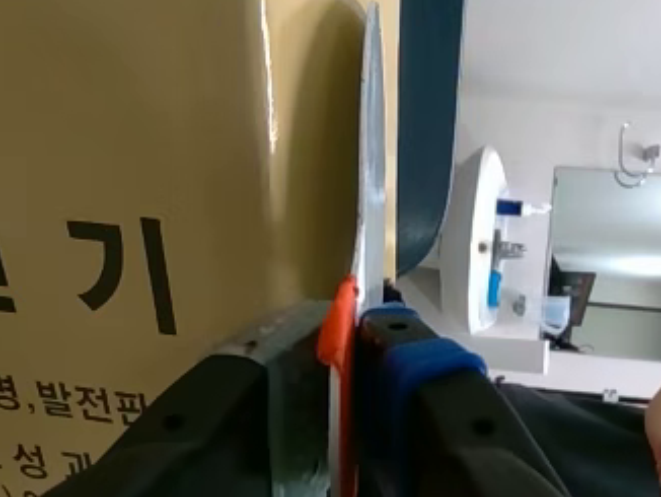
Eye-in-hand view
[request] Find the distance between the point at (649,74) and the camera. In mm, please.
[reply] 2376 millimeters.
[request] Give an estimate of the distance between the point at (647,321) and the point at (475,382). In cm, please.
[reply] 329.1 centimeters.
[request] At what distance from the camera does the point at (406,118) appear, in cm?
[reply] 59.6 centimeters.
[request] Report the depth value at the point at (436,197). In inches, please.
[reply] 24.7 inches.
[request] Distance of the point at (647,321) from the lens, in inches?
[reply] 122.7 inches.
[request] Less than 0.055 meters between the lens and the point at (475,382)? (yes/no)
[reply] No.
